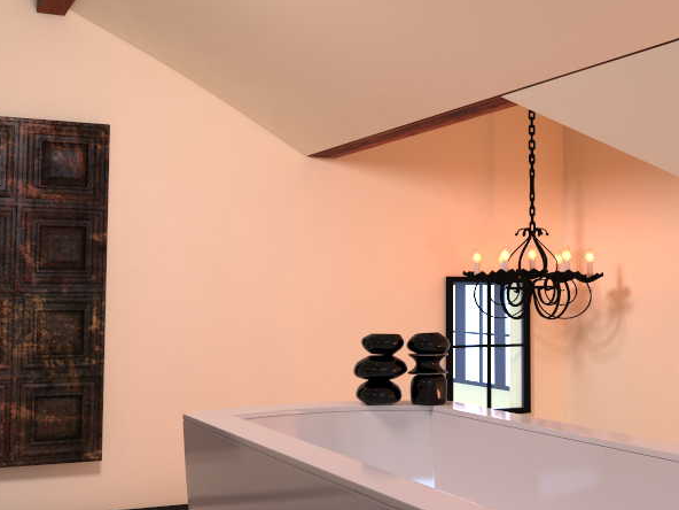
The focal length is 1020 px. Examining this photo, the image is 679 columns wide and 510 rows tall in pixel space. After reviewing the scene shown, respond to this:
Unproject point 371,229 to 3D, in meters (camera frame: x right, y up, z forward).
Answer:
(0.14, 0.11, 4.45)

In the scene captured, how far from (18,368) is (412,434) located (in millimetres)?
1657

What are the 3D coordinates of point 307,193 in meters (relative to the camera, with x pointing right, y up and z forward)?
(-0.13, 0.26, 4.34)

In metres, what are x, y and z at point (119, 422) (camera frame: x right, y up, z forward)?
(-0.85, -0.65, 3.99)

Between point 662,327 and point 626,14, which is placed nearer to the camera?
point 626,14

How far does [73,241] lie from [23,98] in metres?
0.58

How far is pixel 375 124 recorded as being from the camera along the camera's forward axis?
3640 mm

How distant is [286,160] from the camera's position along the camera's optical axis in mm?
4308

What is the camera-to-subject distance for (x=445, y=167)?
15.2ft

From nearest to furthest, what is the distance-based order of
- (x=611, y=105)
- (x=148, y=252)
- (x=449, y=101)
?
(x=611, y=105) < (x=449, y=101) < (x=148, y=252)

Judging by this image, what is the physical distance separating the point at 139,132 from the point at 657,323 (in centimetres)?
229

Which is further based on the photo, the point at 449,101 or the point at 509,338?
the point at 509,338

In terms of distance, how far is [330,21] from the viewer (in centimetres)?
307

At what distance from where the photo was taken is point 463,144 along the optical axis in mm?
4667

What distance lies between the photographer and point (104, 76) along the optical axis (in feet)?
13.2

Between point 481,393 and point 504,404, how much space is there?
137 mm

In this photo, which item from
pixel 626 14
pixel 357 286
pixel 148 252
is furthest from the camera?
pixel 357 286

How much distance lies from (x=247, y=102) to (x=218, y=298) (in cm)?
80

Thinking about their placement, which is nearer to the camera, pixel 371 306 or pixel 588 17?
pixel 588 17

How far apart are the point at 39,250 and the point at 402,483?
248cm

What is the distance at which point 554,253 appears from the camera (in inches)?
191

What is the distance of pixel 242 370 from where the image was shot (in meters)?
4.19

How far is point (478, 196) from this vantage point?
469 centimetres
